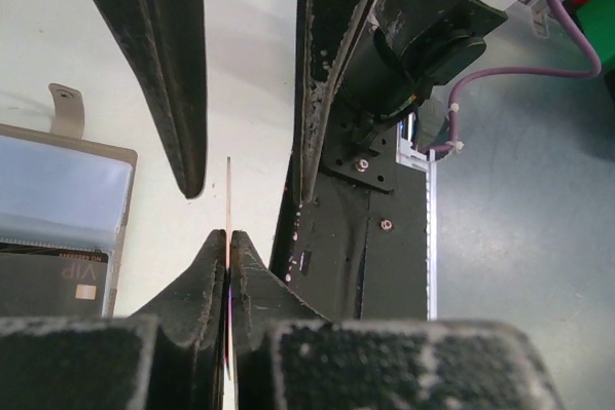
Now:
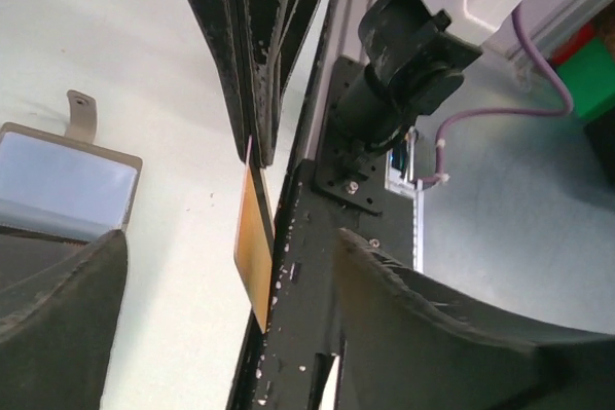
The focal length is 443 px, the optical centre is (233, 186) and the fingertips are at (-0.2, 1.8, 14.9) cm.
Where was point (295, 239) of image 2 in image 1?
[303, 226]
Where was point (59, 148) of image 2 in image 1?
[46, 148]
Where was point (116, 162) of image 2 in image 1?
[109, 159]
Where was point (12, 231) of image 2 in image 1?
[3, 246]
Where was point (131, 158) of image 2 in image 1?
[124, 152]
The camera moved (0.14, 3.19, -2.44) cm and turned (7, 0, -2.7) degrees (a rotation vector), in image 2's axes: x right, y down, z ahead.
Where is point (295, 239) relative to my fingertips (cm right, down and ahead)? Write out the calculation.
Match in image 1: (303, 226)
Lens distortion: small
Without the rotation = (303, 226) rotated by (-7, 0, 2.7) degrees = (301, 285)
Shift in y = 285 − 239 = 46 px
Pixels from centre = 285 − 186 = 99 px
Depth = (focal length × move down − pixels from centre × move ahead) / shift = (443 × 3.19 − 99 × (-2.44)) / 46 = (1413.17 − (-241.56)) / 46 = 1654.73 / 46 = 36.0 cm
Right of the camera = (x − centre x) × depth / focal length = (295 − 233) × 36.0 / 443 = 5.0 cm
Down from the camera = (y − centre y) × depth / focal length = (239 − 186) × 36.0 / 443 = 4.3 cm
From the fingertips = (right, down, depth) − fingertips = (5.0, 4.3, 36.0) − (-0.2, 1.8, 14.9) = (5.2, 2.5, 21.1) cm
Would closing now pinch that exact spot? no
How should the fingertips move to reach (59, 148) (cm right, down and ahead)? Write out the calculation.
Match in image 1: (46, 148)
Lens distortion: small
Without the rotation = (46, 148) rotated by (-7, 0, 2.7) degrees = (48, 193)
Shift in y = 193 − 148 = 45 px
Pixels from centre = 193 − 186 = 7 px
Depth = (focal length × move down − pixels from centre × move ahead) / shift = (443 × 3.19 − 7 × (-2.44)) / 45 = (1413.17 − (-17.08)) / 45 = 1430.25 / 45 = 31.8 cm
Right of the camera = (x − centre x) × depth / focal length = (59 − 233) × 31.8 / 443 = -12.5 cm
Down from the camera = (y − centre y) × depth / focal length = (148 − 186) × 31.8 / 443 = -2.7 cm
From the fingertips = (right, down, depth) − fingertips = (-12.5, -2.7, 31.8) − (-0.2, 1.8, 14.9) = (-12.3, -4.5, 16.9) cm
Would closing now pinch that exact spot? no
